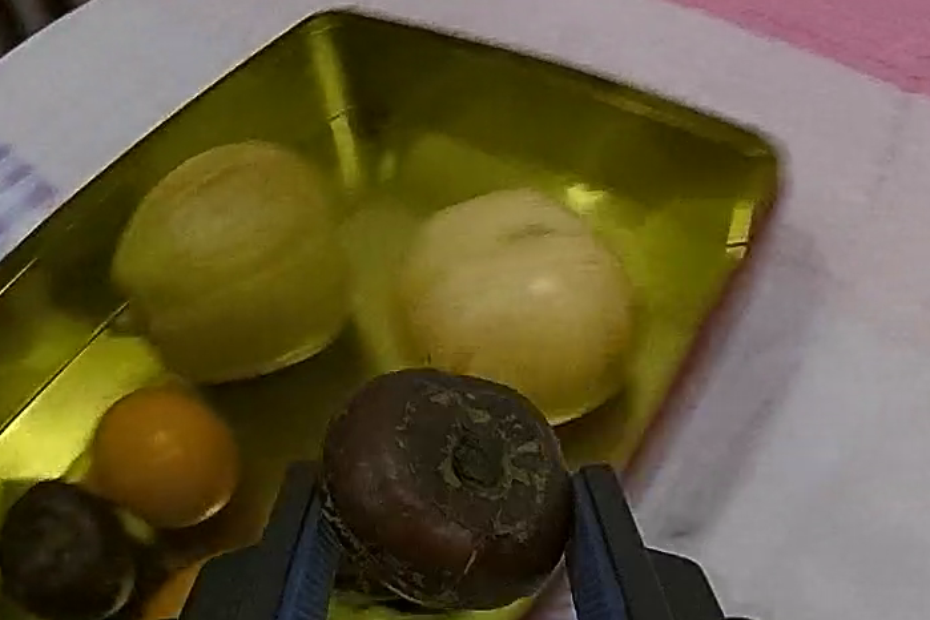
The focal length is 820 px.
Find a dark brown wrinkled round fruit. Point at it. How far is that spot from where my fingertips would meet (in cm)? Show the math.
Where the fingertips would meet: pixel (456, 506), depth: about 12.9 cm
Dark brown wrinkled round fruit: pixel (442, 476), depth: about 9.9 cm
Forward = object depth - fingertip depth = 9.9 - 12.9 = -3.0 cm
Right of the fingertips: about -0.2 cm
Down from the fingertips: about -1.2 cm
Distance = sqrt(forward^2 + right^2 + down^2) = sqrt((-3.0)^2 + (-0.2)^2 + (-1.2)^2) = 3.2 cm
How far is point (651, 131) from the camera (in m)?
0.23
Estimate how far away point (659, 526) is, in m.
0.19
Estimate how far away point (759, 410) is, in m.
0.21
